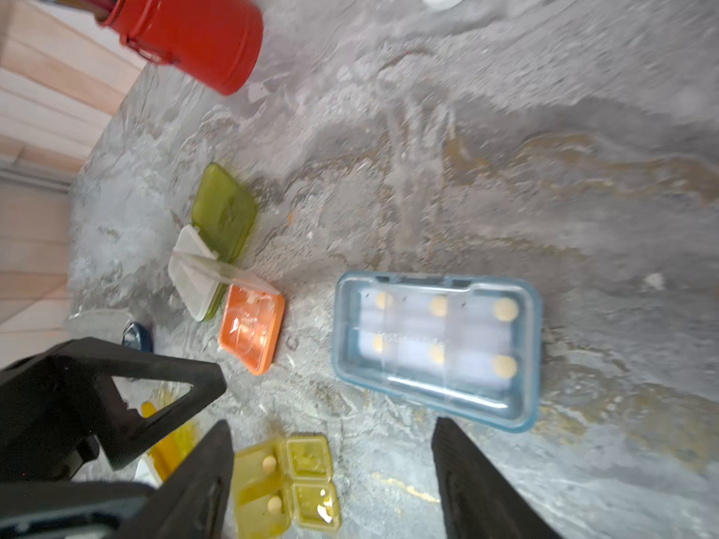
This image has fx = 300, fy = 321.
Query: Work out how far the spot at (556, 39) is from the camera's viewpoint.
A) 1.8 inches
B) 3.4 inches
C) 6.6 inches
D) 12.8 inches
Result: C) 6.6 inches
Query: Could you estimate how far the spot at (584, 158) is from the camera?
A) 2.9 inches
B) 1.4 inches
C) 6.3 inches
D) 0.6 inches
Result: C) 6.3 inches
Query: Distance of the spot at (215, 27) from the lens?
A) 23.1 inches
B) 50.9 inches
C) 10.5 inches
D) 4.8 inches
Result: C) 10.5 inches
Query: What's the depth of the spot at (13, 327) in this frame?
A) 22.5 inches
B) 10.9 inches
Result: A) 22.5 inches
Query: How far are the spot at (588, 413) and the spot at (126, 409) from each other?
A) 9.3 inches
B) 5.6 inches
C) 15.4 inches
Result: A) 9.3 inches
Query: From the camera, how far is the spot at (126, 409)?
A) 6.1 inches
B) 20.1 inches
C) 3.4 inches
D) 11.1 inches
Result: A) 6.1 inches
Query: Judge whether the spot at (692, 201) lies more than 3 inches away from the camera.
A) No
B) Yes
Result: B) Yes
